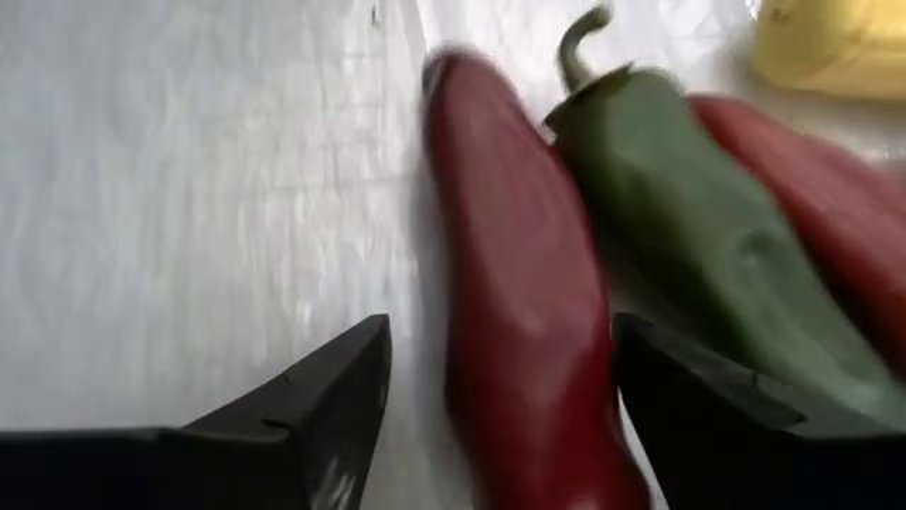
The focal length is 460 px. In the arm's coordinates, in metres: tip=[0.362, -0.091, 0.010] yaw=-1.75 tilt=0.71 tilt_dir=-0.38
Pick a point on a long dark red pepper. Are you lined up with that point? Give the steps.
Long dark red pepper: pixel (530, 384)
Where the gripper would land if it went straight down: (499, 336)
Offset right in the image ~ 0.002 m
Offset up in the image ~ -0.012 m
Image right, in the arm's axes = (cos(yaw), sin(yaw)) = (cos(-1.75), sin(-1.75)) = (-0.178, -0.984)
Image up, in the arm's axes = (-sin(yaw), cos(yaw)) = (0.984, -0.178)
Move = offset right * image right + offset up * image up = 0.002 * (-0.178, -0.984) + (-0.012) * (0.984, -0.178) = (-0.012, 0.000) m
Goal = tip + move = (0.362, -0.091) + (-0.012, 0.000) = (0.350, -0.091) m
Length of the move = sqrt((-0.012)**2 + 0.000**2) = 0.012 m
Lined up (within 0.02 m)? 0.012 < 0.02, so yes
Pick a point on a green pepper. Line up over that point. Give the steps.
Green pepper: pixel (694, 217)
Where the gripper would land if it went straight down: (499, 336)
Offset right in the image ~ 0.044 m
Offset up in the image ~ 0.026 m
Image right, in the arm's axes = (cos(yaw), sin(yaw)) = (cos(-1.75), sin(-1.75)) = (-0.178, -0.984)
Image up, in the arm's axes = (-sin(yaw), cos(yaw)) = (0.984, -0.178)
Move = offset right * image right + offset up * image up = 0.044 * (-0.178, -0.984) + 0.026 * (0.984, -0.178) = (0.018, -0.048) m
Goal = tip + move = (0.362, -0.091) + (0.018, -0.048) = (0.380, -0.139) m
Length of the move = sqrt(0.018**2 + (-0.048)**2) = 0.051 m
Lined up before the move (within 0.02 m)? 0.051 >= 0.02, so no
